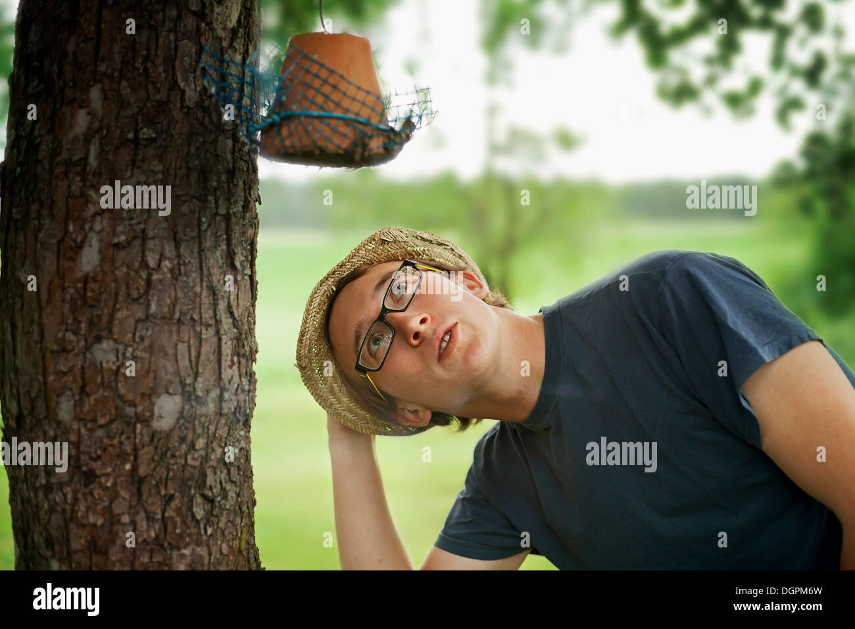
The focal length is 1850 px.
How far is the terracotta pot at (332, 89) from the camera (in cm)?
174.2
